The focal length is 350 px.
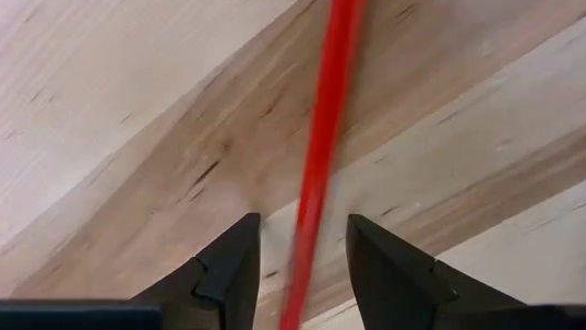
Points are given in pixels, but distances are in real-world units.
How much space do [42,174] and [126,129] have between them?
3.3 centimetres

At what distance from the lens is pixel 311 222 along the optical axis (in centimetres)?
10.9

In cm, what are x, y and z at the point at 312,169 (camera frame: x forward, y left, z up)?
(10.1, -0.5, -0.1)

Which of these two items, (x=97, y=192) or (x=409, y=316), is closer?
(x=409, y=316)

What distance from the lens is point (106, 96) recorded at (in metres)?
0.093

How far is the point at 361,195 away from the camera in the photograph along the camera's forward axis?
0.345 feet

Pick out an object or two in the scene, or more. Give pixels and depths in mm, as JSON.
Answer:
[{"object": "red pencil", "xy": [324, 134], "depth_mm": 97}]

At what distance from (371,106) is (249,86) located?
0.032 m

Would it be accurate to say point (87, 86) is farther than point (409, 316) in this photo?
Yes

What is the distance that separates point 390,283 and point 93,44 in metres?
0.092

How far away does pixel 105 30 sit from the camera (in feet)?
0.282

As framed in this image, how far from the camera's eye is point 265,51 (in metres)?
0.088

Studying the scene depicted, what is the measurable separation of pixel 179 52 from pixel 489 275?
0.385ft

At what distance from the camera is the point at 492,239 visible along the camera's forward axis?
0.112m

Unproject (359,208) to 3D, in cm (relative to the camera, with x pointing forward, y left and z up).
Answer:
(10.7, -2.0, -1.3)

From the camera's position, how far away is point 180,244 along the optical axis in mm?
114

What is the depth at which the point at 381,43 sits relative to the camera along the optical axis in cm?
8.7
